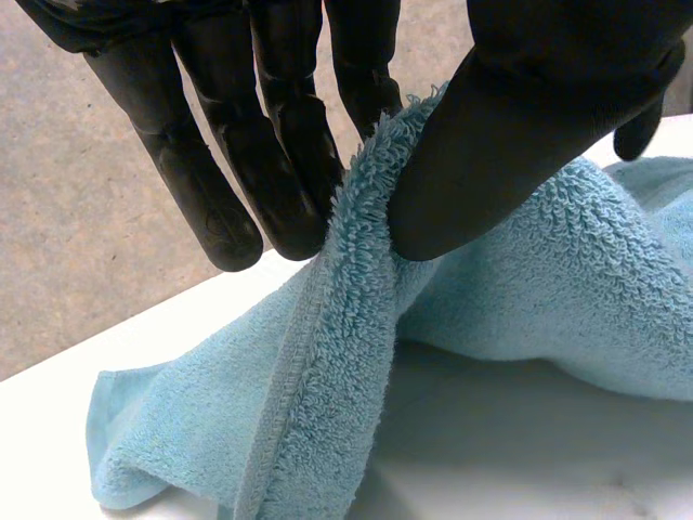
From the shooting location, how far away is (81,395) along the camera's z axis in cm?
50.2

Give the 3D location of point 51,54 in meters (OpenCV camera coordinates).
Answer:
(-0.416, -0.293, 0.591)

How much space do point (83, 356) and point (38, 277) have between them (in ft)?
0.460

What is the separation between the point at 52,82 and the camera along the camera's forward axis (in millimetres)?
597

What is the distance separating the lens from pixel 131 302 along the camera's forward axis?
27.26 inches

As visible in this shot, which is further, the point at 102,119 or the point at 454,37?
the point at 454,37

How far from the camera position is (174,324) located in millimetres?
611

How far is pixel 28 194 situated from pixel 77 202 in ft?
0.196

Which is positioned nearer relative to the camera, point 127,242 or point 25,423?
point 25,423

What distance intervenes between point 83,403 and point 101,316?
0.735ft

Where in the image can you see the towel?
[520, 303]

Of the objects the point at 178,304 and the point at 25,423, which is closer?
the point at 25,423

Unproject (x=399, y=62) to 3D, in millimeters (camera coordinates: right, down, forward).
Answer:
(104, -407, 855)

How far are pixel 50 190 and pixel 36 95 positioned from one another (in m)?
0.130

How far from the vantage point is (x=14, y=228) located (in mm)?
604

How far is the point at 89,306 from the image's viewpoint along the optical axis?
0.665 meters

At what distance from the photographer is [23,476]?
1.287ft

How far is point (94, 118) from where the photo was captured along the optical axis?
628mm
